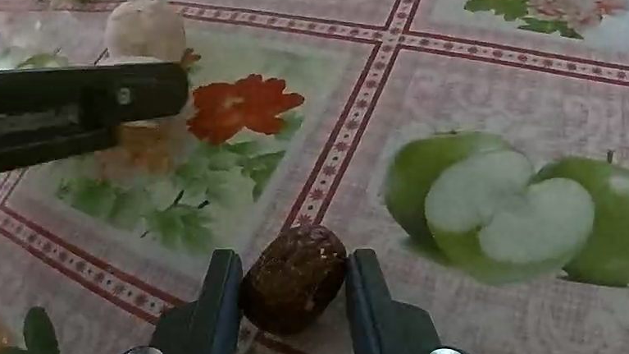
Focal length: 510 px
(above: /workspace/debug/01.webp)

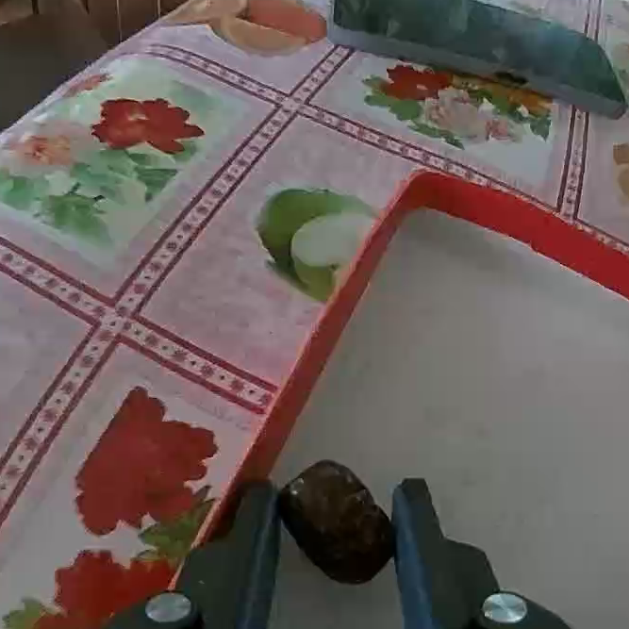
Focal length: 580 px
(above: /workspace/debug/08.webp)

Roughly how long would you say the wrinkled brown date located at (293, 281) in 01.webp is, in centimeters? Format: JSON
{"estimate_cm": 2.9}
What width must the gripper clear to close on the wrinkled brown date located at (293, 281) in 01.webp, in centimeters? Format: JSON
{"estimate_cm": 2.0}
